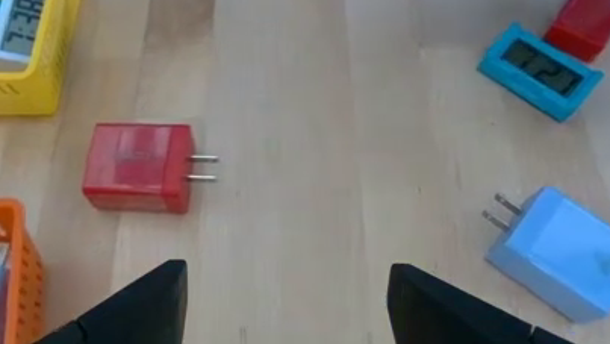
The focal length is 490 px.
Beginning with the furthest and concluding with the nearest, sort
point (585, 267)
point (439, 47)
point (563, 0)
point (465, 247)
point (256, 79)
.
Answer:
point (563, 0), point (439, 47), point (256, 79), point (465, 247), point (585, 267)

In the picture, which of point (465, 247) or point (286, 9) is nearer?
point (465, 247)

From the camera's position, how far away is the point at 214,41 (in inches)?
13.29

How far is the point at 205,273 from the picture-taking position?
263 millimetres

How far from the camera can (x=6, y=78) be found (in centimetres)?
24.9

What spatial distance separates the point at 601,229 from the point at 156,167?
23.2cm

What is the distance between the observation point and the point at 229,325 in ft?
0.826

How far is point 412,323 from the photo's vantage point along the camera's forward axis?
94mm

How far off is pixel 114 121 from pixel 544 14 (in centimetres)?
30.3

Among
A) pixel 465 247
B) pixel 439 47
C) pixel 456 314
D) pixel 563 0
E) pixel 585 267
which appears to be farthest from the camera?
pixel 563 0

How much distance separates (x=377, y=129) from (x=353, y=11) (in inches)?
3.86

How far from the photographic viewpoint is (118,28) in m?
0.337

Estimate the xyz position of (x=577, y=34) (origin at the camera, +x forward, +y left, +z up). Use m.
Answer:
(0.340, -0.171, 0.087)

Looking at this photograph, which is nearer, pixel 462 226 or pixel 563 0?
pixel 462 226

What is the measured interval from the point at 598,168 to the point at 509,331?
0.278 metres

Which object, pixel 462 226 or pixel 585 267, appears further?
pixel 462 226

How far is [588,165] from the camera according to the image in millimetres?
314

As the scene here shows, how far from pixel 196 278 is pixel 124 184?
6.4cm

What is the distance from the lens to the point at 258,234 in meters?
0.276

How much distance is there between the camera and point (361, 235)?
0.923 ft

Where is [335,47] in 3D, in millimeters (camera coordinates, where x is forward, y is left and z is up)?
(342, -19, 84)

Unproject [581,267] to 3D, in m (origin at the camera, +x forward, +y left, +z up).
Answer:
(0.255, -0.134, -0.047)

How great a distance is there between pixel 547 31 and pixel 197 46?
232 mm
